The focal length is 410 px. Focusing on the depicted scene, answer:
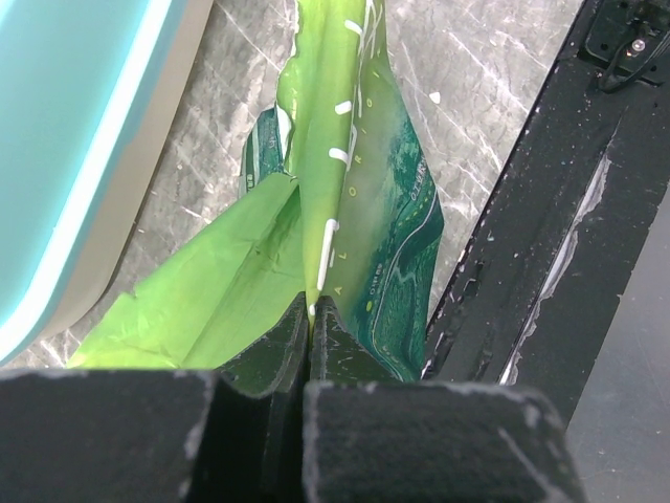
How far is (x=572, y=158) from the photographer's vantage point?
1.038 ft

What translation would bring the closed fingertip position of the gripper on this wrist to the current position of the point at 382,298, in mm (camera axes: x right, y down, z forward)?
(29, 3, 41)

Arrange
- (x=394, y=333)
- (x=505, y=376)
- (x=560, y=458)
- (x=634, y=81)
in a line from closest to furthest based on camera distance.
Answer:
1. (x=560, y=458)
2. (x=394, y=333)
3. (x=505, y=376)
4. (x=634, y=81)

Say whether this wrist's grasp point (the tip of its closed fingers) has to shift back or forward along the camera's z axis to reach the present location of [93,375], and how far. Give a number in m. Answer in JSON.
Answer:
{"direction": "back", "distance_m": 0.115}

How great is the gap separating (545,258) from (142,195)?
12.18 inches

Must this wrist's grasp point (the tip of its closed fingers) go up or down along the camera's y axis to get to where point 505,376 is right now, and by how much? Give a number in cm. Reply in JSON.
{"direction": "down", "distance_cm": 7.1}

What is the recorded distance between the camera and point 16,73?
7.19 inches

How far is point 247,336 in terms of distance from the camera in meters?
0.137

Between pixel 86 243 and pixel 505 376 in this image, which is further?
pixel 505 376

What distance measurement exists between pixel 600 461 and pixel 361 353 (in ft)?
0.968

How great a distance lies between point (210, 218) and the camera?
0.321 metres

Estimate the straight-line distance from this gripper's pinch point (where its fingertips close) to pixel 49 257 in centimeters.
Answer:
16.7

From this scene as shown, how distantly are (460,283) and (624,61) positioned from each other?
21.7 centimetres

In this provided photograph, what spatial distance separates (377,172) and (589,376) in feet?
0.783

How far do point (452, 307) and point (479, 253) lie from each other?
4.7 centimetres

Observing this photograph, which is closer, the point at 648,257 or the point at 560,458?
the point at 560,458

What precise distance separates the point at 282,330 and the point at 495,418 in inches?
3.07

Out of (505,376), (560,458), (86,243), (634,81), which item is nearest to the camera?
(560,458)

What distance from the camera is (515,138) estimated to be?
0.322 m

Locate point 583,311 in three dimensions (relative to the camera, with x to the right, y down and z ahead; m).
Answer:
(0.185, 0.042, 0.300)

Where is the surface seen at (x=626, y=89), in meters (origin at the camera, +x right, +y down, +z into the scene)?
(0.232, -0.130, 0.320)

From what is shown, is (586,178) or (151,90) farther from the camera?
(586,178)

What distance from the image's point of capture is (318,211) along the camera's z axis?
12.8 cm

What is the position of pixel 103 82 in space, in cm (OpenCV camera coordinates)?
(-12.7, -9.5, 22.4)

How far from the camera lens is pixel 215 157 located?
32.8 centimetres

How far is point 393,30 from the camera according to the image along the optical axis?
337 millimetres

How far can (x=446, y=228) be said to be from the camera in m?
0.315
